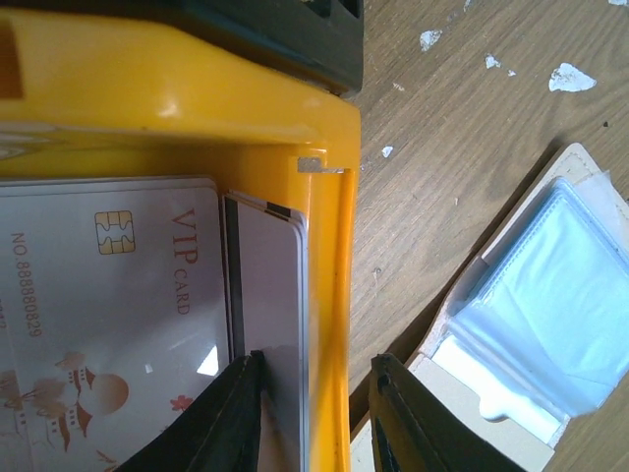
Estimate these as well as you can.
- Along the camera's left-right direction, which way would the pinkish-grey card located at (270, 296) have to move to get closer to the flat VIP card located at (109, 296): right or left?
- left
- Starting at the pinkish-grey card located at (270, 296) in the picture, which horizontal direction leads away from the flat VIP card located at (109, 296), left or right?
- right
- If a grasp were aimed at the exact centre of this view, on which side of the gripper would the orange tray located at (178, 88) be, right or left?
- left
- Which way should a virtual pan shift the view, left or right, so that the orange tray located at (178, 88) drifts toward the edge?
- right
